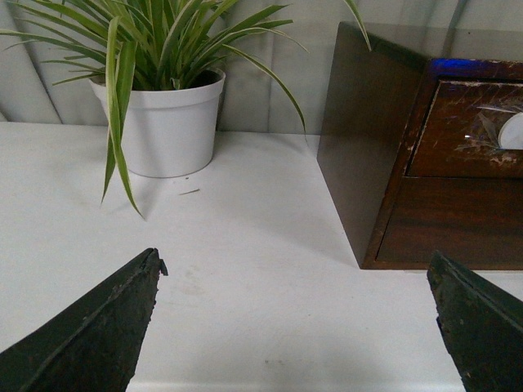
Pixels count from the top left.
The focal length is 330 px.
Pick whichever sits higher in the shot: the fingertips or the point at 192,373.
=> the fingertips
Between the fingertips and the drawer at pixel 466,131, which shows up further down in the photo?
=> the fingertips
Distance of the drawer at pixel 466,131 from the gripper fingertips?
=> 221 millimeters
